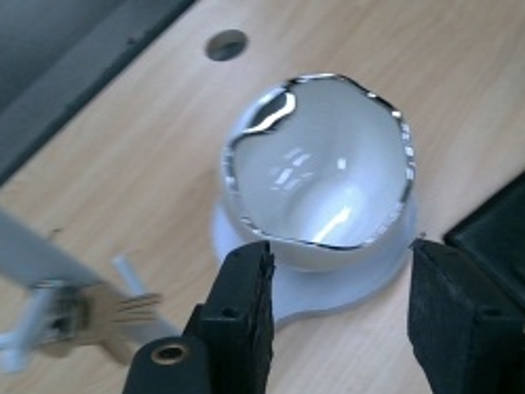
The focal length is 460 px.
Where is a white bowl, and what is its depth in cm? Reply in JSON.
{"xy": [323, 173], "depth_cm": 38.0}
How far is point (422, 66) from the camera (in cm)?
43.8
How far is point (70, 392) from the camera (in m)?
0.358
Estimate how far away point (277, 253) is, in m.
0.300
